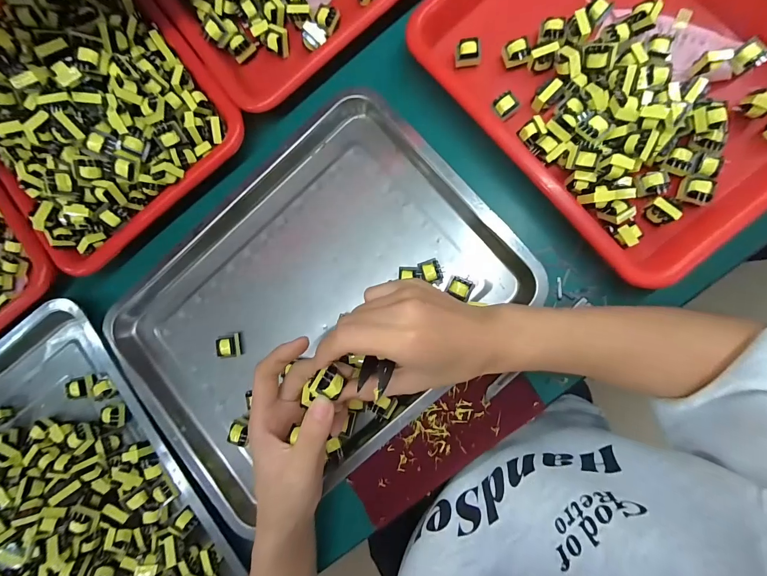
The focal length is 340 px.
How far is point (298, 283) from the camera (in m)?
0.337
